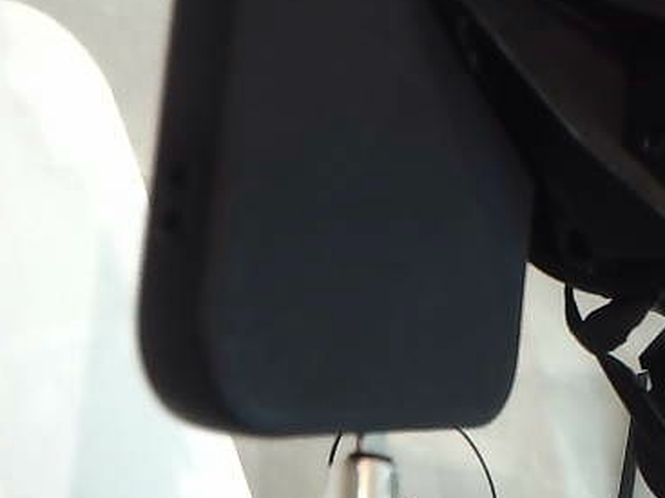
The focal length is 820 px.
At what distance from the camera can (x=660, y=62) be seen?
0.532 ft

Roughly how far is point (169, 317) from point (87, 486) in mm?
333

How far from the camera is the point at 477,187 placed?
5.21 inches

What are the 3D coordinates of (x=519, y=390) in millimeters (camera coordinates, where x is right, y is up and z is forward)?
(574, -436, 2474)

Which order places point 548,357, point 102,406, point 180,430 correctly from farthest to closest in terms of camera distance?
point 548,357 → point 180,430 → point 102,406

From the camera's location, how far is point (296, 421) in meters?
0.095

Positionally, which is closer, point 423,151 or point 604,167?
point 423,151

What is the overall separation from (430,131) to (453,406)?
42 mm

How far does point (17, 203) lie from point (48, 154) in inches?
1.47

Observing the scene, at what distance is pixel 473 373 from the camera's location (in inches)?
5.16

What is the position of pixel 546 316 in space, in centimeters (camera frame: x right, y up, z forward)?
(77.0, -24.0, 289.6)

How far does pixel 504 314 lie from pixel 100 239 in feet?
1.129

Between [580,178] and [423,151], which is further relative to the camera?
[580,178]

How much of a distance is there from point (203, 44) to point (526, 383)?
255.8cm

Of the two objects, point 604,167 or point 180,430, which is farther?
point 180,430

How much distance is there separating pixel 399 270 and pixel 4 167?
35.1 centimetres

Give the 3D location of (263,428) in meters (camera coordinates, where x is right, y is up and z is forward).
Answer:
(-0.008, -0.020, 0.092)

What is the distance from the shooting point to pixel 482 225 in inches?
5.28

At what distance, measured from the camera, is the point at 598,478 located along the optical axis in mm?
2762

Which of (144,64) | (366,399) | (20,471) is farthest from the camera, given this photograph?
(144,64)

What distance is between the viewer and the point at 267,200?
0.092 m

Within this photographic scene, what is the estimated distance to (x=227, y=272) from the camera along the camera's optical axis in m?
0.087

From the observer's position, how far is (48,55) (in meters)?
0.471
